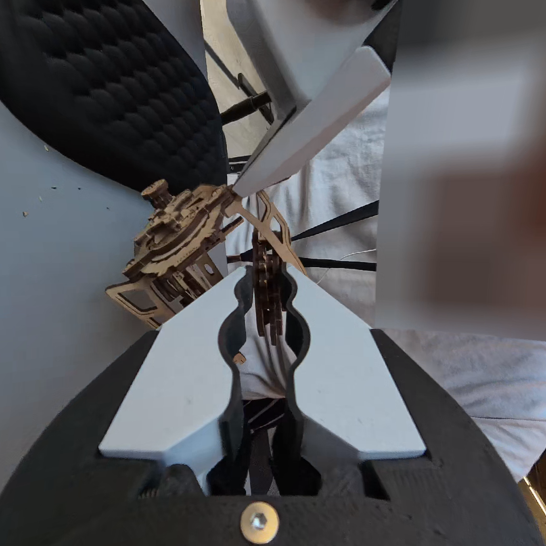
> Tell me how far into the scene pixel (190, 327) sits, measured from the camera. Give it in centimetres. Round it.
About 10 centimetres from the camera.
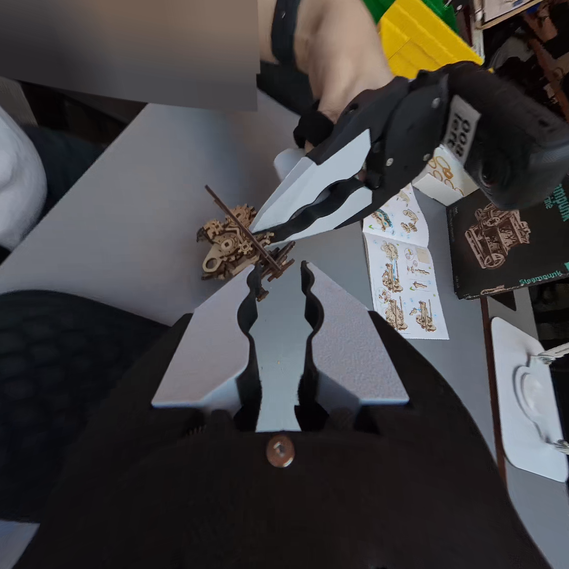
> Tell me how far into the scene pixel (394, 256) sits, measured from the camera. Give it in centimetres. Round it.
About 36 centimetres from the camera.
